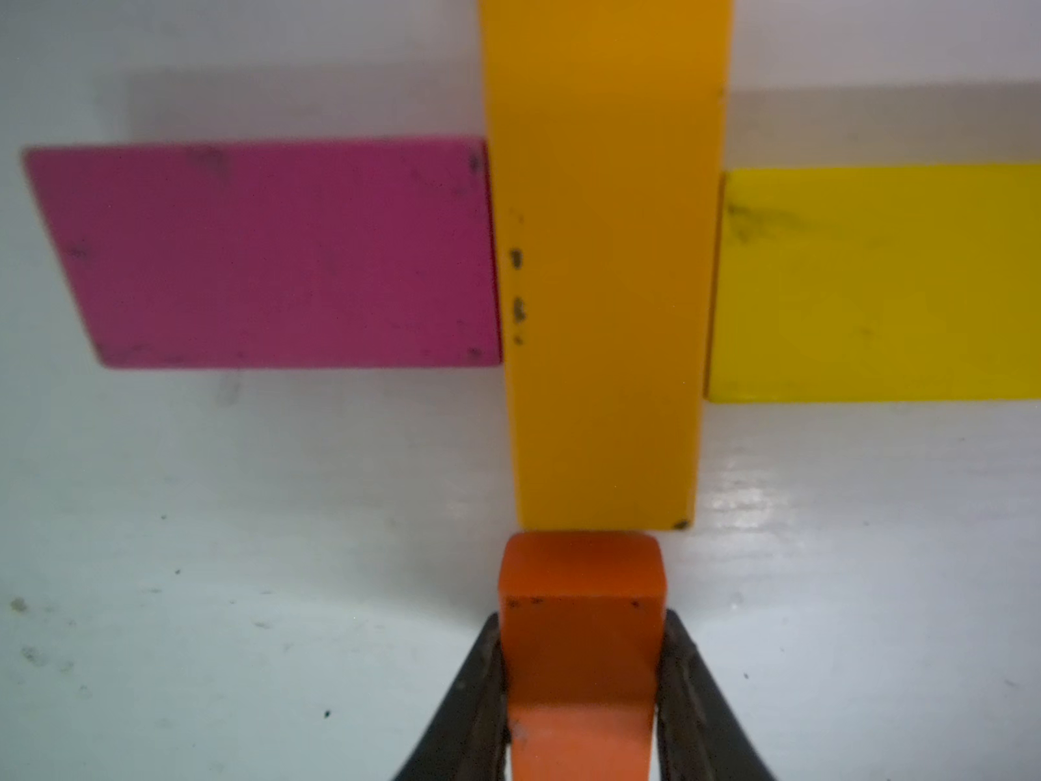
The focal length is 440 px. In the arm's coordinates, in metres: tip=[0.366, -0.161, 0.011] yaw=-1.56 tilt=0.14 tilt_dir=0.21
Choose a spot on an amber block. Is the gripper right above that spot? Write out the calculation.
Amber block: pixel (602, 271)
Spot straight below the gripper: (586, 632)
Gap right in the picture ≈ 0.003 m
Gap up in the picture ≈ 0.073 m
Picture right, in the arm's axes = (cos(yaw), sin(yaw)) = (cos(-1.56), sin(-1.56)) = (0.011, -1.000)
Picture up, in the arm's axes = (-sin(yaw), cos(yaw)) = (1.000, 0.011)
Move = gap right × picture right + gap up × picture up = 0.003 × (0.011, -1.000) + 0.073 × (1.000, 0.011) = (0.073, -0.002) m
Target = tip + move = (0.366, -0.161) + (0.073, -0.002) = (0.439, -0.163) m
Distance to move = √(0.073² + (-0.002)²) = 0.073 m
Lined up (within 0.02 m)? 0.073 ≥ 0.02, so no
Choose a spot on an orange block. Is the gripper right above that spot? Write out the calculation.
Orange block: pixel (579, 677)
Spot straight below the gripper: (586, 632)
Gap right in the picture ≈ -0.001 m
Gap up in the picture ≈ 0.005 m, after correcting for the viewing angle (in raw pixels, the point is below the landing spot)
Picture right, in the arm's axes = (cos(yaw), sin(yaw)) = (cos(-1.56), sin(-1.56)) = (0.011, -1.000)
Picture up, in the arm's axes = (-sin(yaw), cos(yaw)) = (1.000, 0.011)
Move = gap right × picture right + gap up × picture up = -0.001 × (0.011, -1.000) + 0.005 × (1.000, 0.011) = (0.005, 0.001) m
Target = tip + move = (0.366, -0.161) + (0.005, 0.001) = (0.371, -0.160) m
Distance to move = √(0.005² + 0.001²) = 0.005 m
Lined up (within 0.02 m)? 0.005 < 0.02, so yes
